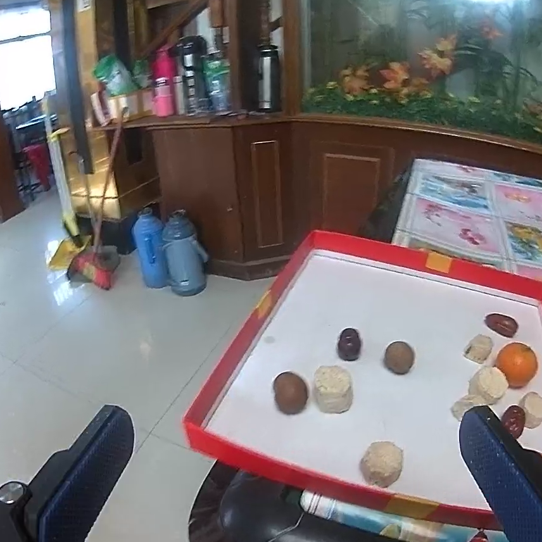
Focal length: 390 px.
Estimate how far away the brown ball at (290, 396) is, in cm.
24.5
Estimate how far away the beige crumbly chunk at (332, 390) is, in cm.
25.7
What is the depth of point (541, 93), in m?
1.13
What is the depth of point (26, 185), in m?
2.98
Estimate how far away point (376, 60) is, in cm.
128.1
